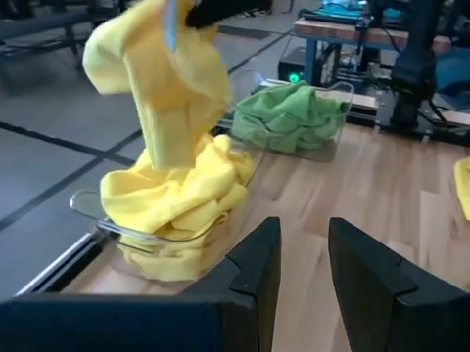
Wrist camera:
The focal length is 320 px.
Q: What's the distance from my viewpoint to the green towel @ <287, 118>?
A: Close to 23.5 inches.
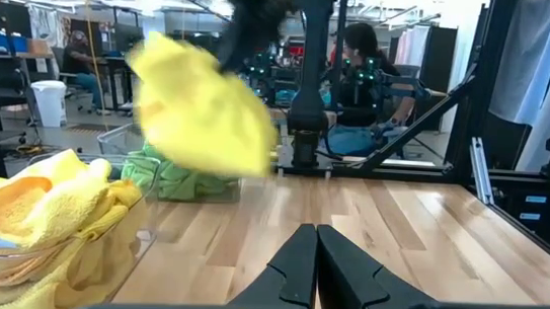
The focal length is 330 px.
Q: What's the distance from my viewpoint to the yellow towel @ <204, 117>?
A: Close to 14.4 inches.
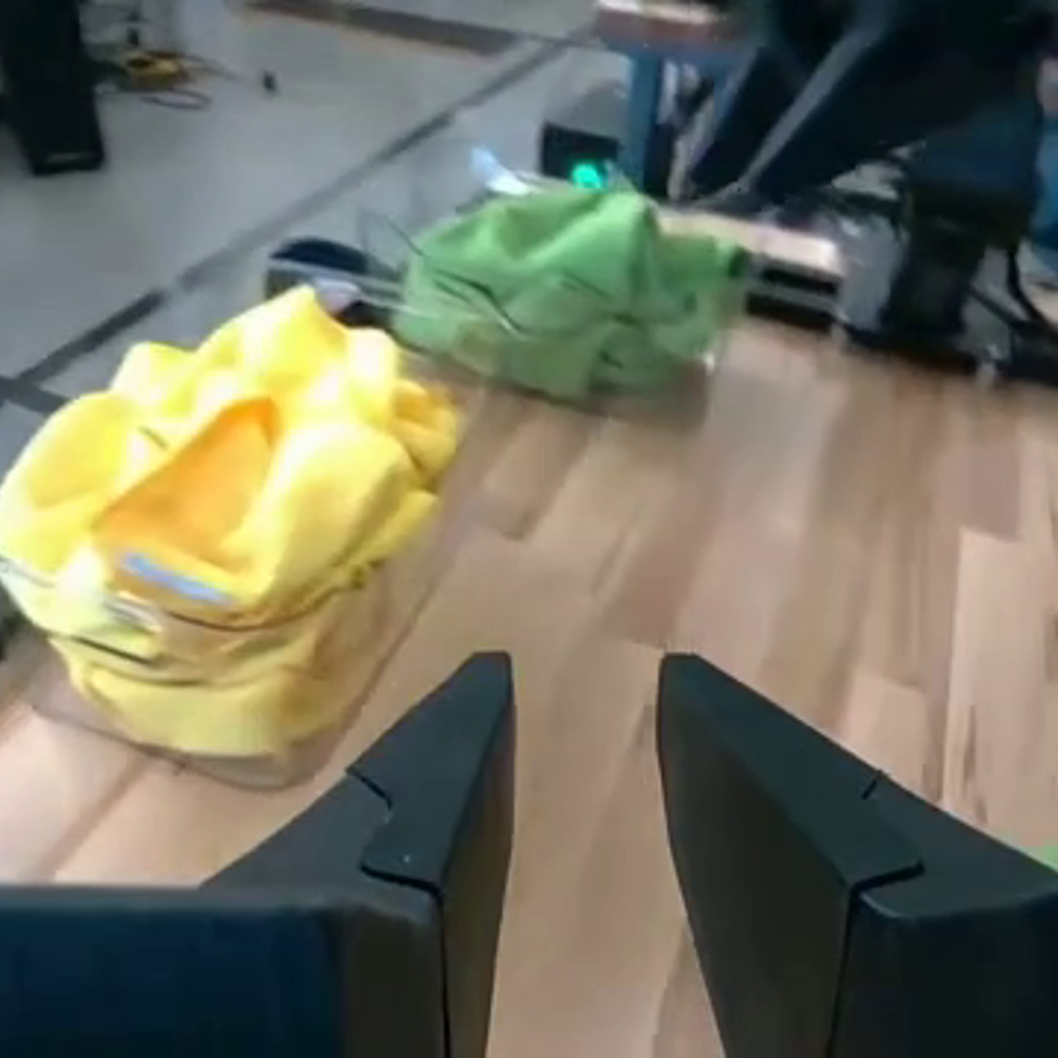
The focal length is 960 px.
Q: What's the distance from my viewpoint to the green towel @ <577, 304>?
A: Close to 23.2 inches.
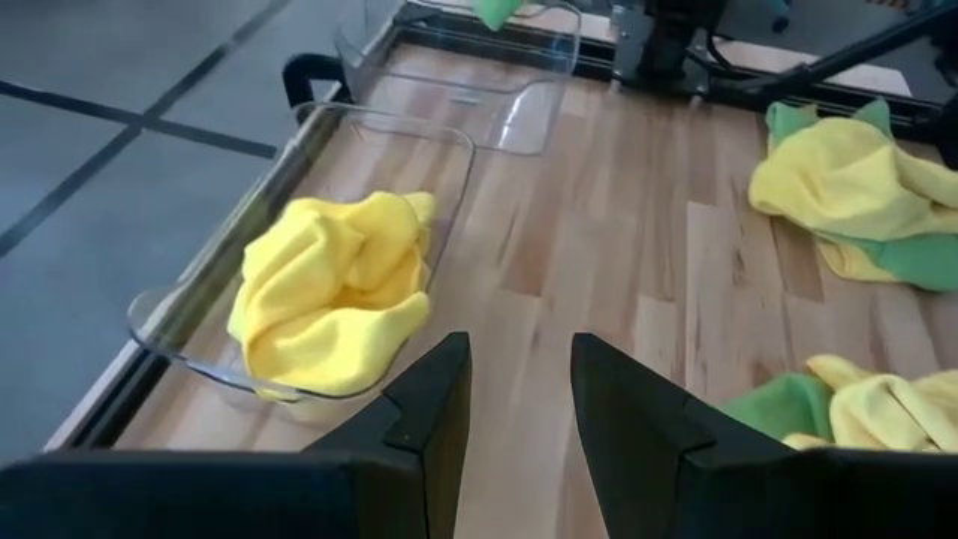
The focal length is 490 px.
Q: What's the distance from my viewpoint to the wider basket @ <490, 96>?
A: Close to 24.9 inches.
